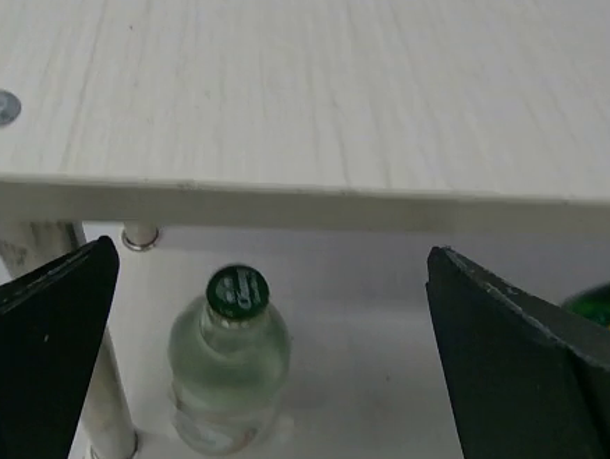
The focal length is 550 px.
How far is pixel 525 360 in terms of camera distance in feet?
0.299

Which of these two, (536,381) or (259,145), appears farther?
(259,145)

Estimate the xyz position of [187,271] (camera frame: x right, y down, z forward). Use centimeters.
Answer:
(-9.1, 3.2, 42.3)

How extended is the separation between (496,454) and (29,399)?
88 mm

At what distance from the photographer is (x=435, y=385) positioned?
40.5 cm

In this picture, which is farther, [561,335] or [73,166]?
[73,166]

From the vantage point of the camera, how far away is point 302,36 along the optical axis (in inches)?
6.06

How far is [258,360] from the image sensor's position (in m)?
0.265

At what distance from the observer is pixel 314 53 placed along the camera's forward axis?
15.0cm

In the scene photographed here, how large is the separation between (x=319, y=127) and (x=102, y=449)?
0.851ft

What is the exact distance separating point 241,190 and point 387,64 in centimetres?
6.2

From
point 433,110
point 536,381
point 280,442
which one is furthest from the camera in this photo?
point 280,442

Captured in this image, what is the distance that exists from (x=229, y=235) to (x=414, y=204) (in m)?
0.332

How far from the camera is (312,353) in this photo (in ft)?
1.323

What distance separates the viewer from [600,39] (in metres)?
0.180

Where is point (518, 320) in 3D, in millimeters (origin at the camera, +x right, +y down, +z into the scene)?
(37, 15, 95)

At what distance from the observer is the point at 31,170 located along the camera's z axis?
113 millimetres

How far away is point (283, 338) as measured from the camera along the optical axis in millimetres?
284

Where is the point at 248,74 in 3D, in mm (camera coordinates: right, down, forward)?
(-15, -41, 141)

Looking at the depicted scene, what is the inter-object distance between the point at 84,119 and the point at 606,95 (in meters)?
0.147

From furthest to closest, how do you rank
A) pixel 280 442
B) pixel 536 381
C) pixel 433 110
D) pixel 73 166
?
pixel 280 442
pixel 433 110
pixel 73 166
pixel 536 381

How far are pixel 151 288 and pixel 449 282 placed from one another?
0.316 m

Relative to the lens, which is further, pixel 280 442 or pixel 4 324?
pixel 280 442
